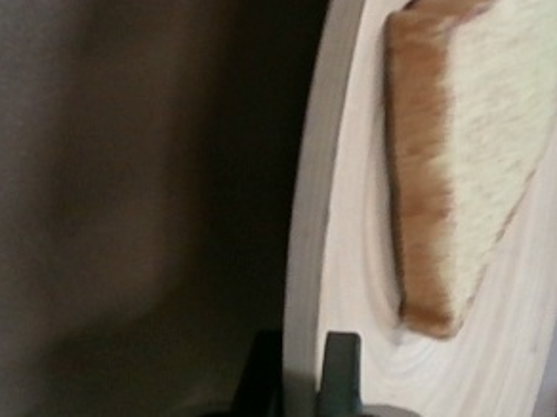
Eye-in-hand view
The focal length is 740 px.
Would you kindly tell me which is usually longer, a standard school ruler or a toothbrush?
A standard school ruler
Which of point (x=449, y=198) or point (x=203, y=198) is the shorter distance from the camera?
point (x=203, y=198)
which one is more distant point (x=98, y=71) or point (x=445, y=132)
point (x=445, y=132)
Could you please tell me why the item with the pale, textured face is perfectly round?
It isn't round; it has straight edges and a pointed corner.
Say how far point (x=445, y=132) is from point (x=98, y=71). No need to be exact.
roughly 10 cm
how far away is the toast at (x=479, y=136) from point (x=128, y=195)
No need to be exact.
roughly 11 cm
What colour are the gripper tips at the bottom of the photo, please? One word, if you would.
Black
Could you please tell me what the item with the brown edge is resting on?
A pale, curved-edged surface with wood-like grain
